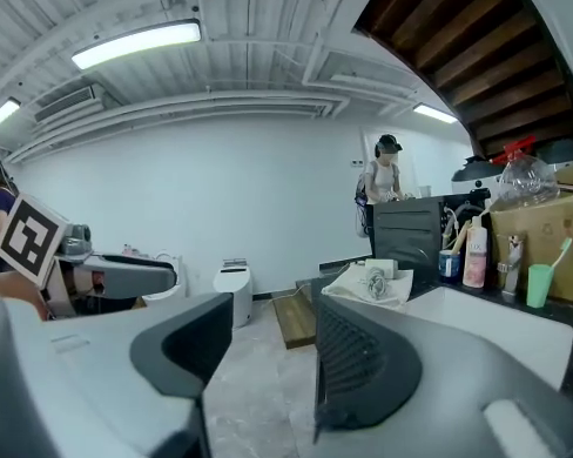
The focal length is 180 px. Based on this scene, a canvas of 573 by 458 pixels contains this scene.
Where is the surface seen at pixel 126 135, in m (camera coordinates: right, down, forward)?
(-2.285, -1.276, 1.733)

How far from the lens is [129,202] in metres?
1.826

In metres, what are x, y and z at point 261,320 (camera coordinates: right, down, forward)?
(-0.262, 0.989, 1.818)

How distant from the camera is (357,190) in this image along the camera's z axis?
5.739 ft

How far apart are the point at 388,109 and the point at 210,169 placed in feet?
9.280

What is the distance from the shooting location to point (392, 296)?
0.446 meters

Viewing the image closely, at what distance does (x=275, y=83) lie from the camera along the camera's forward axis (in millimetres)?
1835

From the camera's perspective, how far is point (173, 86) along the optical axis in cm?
156.3

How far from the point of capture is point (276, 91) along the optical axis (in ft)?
5.540

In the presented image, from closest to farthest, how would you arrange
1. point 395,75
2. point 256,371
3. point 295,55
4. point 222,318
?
point 222,318 → point 256,371 → point 295,55 → point 395,75

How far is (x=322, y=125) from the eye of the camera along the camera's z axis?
2315mm

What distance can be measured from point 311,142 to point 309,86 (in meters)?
0.758

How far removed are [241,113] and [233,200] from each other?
115.1 cm

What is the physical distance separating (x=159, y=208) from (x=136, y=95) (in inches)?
63.95

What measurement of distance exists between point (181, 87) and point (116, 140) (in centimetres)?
124.2

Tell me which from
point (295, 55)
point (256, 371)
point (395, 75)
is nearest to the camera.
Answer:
point (256, 371)

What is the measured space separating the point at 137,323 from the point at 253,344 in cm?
172.3

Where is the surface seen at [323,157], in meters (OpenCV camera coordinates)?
(0.532, -0.992, 2.341)

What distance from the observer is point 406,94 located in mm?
1826

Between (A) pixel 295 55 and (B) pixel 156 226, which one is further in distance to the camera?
(B) pixel 156 226

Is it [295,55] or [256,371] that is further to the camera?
[295,55]

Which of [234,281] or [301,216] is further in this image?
[301,216]

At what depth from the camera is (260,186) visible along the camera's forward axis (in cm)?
218.0
